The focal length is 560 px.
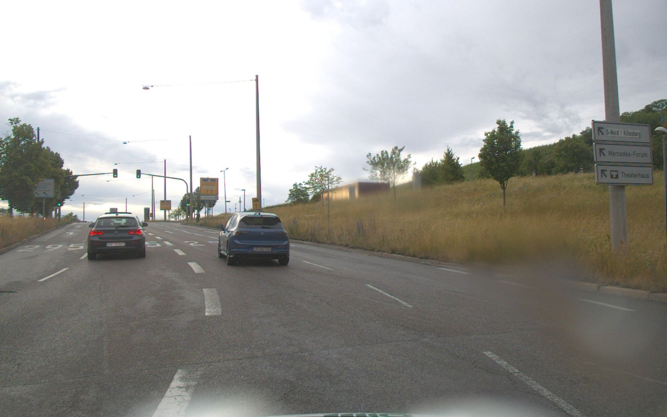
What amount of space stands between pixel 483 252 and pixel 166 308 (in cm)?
1038

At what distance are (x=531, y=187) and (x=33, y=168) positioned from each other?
39.2m

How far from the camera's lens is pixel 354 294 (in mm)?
10185

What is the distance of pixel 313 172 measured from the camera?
184ft

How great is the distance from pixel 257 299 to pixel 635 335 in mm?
5740

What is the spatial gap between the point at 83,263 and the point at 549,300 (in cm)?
1355

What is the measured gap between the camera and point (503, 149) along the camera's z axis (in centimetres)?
3296

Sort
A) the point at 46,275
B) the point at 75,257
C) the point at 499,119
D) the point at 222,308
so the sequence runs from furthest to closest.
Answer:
the point at 499,119 → the point at 75,257 → the point at 46,275 → the point at 222,308

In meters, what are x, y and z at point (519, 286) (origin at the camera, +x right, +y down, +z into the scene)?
(3.98, 1.70, 12.37)

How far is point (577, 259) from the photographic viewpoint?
13285 millimetres

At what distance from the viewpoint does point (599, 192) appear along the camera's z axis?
121 feet

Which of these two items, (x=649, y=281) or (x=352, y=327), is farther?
(x=649, y=281)

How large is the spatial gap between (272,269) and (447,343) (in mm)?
8677

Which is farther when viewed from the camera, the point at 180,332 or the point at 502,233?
the point at 502,233

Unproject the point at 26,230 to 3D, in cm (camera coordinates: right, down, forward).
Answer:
(-1762, 136, 3161)

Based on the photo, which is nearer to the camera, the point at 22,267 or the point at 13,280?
the point at 13,280

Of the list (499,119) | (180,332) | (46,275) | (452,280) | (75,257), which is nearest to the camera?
(180,332)

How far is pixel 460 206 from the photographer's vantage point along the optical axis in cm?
3907

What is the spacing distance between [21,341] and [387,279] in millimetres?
7466

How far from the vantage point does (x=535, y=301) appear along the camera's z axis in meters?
9.78

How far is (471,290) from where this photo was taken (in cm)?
1103

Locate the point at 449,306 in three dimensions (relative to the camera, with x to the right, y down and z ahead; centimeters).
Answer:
(176, 155, 896)

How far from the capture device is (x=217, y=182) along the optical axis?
62.6 metres
